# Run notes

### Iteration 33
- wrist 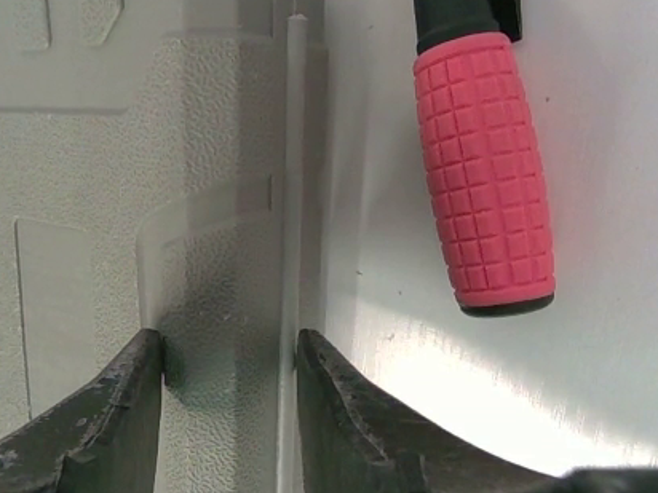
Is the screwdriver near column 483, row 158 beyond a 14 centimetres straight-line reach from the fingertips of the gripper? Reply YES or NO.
NO
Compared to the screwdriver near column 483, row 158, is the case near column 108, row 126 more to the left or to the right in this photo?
left

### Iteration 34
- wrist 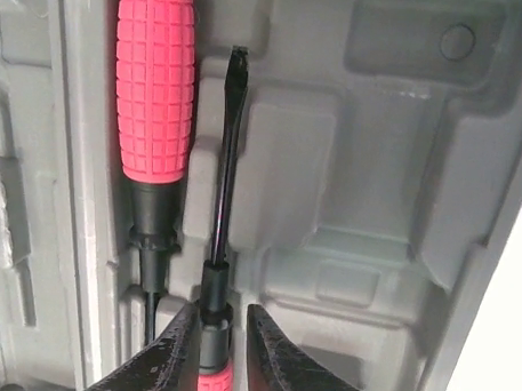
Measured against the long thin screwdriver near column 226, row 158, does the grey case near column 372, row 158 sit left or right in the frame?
right
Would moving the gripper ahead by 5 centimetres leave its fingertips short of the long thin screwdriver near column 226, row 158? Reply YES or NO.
NO
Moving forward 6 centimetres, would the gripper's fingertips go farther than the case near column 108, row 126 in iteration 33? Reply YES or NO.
YES
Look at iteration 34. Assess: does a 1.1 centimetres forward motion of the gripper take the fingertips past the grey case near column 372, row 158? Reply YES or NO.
NO
